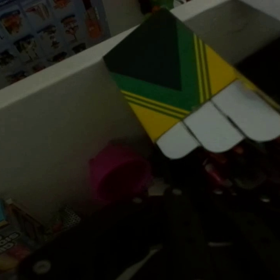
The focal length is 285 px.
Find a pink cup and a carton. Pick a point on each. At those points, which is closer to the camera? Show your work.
Pink cup: pixel (113, 171), depth ≈ 25.9 cm
Carton: pixel (175, 73), depth ≈ 17.4 cm
Compare the depths: 17.4 < 25.9
Answer: carton
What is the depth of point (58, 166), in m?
0.25
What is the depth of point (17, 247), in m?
0.25
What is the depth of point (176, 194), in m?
0.13
